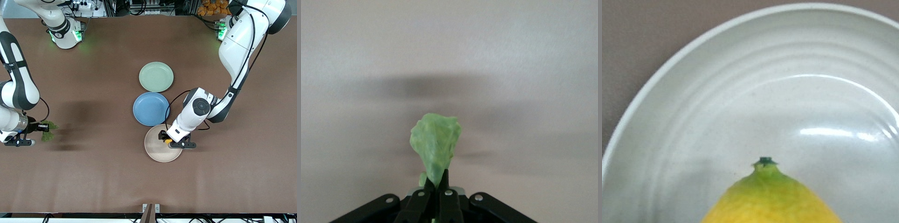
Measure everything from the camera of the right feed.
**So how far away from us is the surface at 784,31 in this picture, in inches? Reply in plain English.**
The range from the camera to the surface at 784,31 is 6.1 in.

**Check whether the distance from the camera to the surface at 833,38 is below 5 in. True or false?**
False

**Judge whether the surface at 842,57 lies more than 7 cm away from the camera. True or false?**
True

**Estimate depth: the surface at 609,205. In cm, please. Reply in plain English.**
The surface at 609,205 has a depth from the camera of 14.2 cm.

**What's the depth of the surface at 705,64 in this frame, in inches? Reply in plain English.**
In camera coordinates, the surface at 705,64 has a depth of 6.0 in.

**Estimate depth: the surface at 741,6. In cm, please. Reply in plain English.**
The z-distance from the camera to the surface at 741,6 is 17.1 cm.

